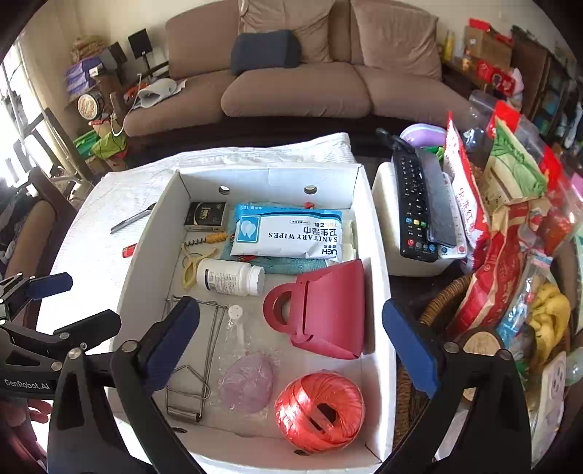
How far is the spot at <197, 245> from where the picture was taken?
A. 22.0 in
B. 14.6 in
B.
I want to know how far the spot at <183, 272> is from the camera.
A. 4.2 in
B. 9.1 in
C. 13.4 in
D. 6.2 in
C.
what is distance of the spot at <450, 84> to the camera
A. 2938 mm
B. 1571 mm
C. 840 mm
C.
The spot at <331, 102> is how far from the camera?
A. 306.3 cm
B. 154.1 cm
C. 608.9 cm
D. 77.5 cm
D.
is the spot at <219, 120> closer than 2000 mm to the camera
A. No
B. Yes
B.
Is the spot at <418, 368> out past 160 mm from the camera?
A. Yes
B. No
B.
